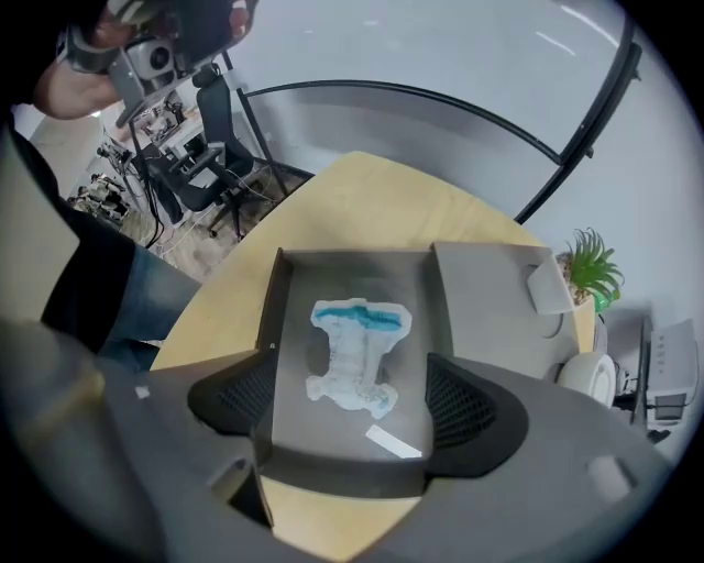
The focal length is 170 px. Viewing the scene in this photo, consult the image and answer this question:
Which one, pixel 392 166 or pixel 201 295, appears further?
pixel 392 166

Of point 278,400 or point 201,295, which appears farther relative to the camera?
point 201,295

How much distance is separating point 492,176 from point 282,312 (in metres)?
0.87

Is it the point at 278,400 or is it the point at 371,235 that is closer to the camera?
the point at 278,400

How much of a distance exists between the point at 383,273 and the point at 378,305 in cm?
4.7

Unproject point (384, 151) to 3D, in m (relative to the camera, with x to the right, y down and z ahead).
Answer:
(0.175, -0.671, 0.744)

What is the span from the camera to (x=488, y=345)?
0.357ft

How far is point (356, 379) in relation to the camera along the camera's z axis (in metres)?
0.12

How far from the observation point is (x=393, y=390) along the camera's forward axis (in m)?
0.12

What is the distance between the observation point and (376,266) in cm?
18.5

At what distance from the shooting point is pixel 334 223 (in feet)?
0.76

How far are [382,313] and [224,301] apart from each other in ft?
0.68

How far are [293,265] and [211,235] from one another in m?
1.68

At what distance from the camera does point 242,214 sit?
1.34m

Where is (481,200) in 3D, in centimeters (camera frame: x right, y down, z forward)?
(23.2, -13.9, 23.6)

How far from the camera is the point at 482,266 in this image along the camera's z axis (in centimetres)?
13.7

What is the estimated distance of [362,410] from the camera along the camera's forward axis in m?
0.13

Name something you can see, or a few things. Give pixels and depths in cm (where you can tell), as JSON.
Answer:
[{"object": "blue band", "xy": [377, 320]}, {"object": "white label", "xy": [393, 442]}, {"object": "grey box", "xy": [289, 329], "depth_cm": 17.1}]
